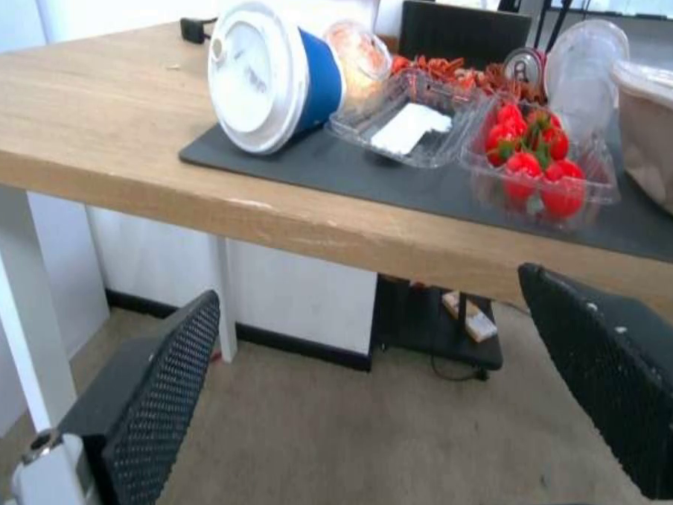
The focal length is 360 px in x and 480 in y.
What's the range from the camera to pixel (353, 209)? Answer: 24.0 centimeters
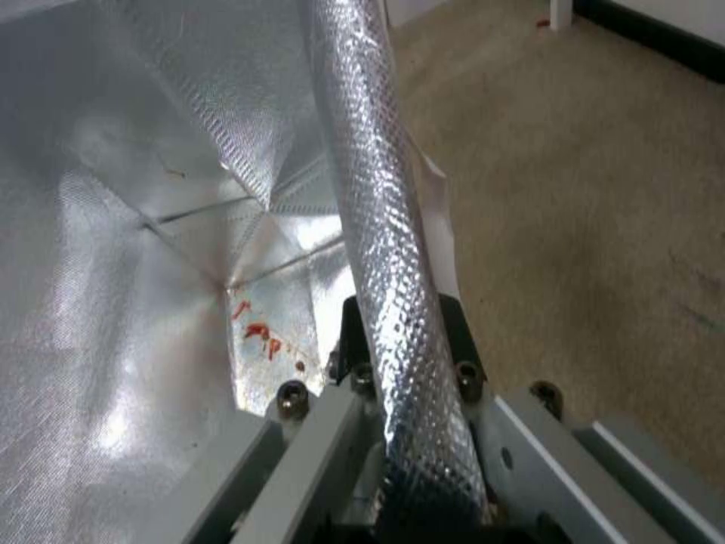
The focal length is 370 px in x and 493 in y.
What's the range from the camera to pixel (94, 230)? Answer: 23.3 centimeters
